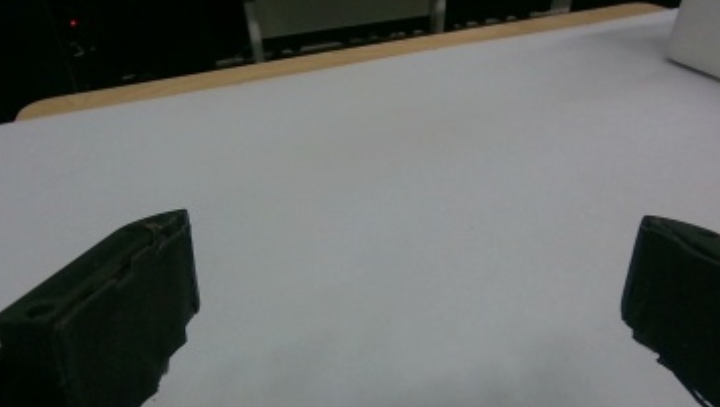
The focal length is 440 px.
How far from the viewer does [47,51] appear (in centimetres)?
117.9

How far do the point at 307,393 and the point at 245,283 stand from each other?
0.07 metres

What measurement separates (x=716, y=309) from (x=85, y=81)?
172.6cm

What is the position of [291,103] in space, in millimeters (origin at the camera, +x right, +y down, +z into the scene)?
(-57, -82, 366)

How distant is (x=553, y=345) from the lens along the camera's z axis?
0.581ft

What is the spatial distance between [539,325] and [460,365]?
41 millimetres

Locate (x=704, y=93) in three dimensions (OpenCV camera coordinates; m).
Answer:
(0.283, -0.090, 0.353)

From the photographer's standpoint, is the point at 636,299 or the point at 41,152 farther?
the point at 41,152

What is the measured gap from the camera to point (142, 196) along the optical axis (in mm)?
271

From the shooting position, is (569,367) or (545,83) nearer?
(569,367)

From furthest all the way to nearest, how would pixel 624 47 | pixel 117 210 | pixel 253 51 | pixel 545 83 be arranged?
1. pixel 253 51
2. pixel 624 47
3. pixel 545 83
4. pixel 117 210

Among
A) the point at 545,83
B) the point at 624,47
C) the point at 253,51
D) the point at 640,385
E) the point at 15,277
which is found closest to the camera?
the point at 640,385

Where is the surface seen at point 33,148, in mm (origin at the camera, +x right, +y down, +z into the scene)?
(-238, -40, 322)

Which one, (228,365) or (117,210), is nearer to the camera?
(228,365)

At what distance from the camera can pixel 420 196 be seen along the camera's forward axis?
25.9 centimetres

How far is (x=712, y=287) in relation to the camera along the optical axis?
2.67 inches

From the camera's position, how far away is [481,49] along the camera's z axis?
0.45 metres

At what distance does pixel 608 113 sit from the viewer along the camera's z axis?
331mm

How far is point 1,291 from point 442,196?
23.3 cm

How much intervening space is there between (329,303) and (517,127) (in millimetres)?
203

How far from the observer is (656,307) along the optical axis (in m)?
0.08

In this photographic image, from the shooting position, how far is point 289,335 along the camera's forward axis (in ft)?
0.61
